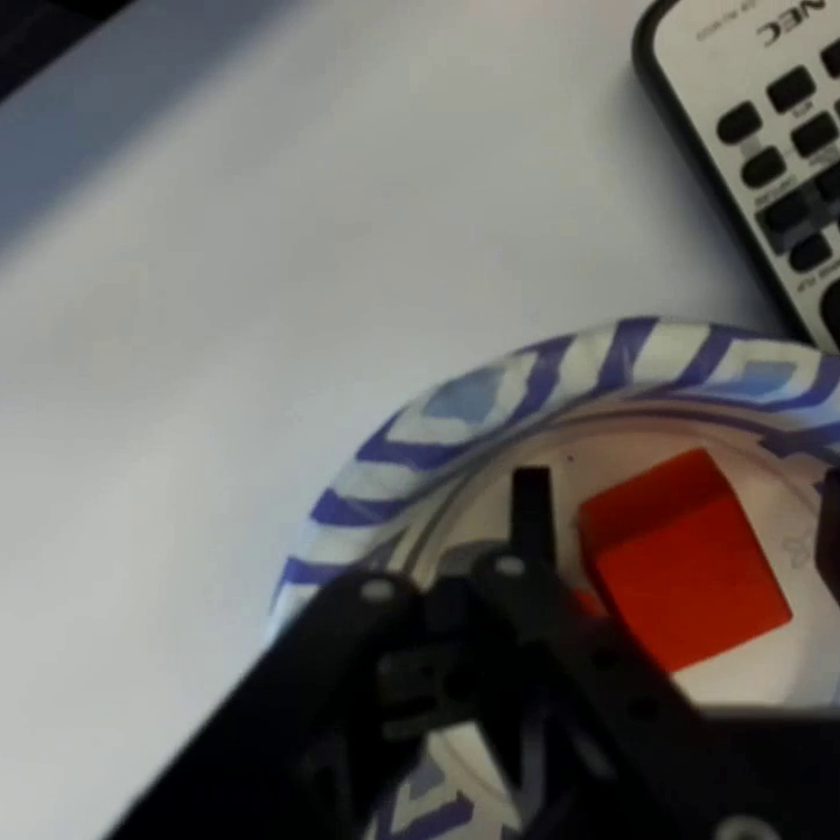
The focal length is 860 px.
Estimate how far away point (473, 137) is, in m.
0.17
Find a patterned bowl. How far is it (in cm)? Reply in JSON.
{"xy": [643, 389], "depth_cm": 14.7}
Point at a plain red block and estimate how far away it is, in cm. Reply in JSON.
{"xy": [674, 558], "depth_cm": 16.8}
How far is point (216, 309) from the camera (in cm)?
17.4
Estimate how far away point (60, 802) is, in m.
0.20
